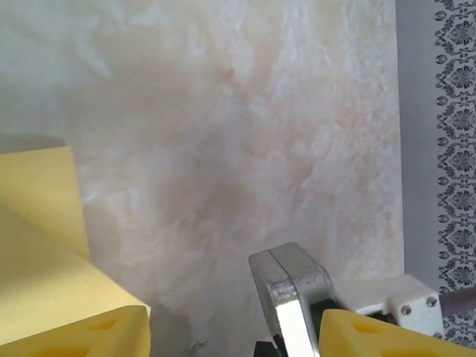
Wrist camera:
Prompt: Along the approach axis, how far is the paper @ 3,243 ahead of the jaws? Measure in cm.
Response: 3.4 cm

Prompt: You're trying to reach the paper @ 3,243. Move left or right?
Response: left

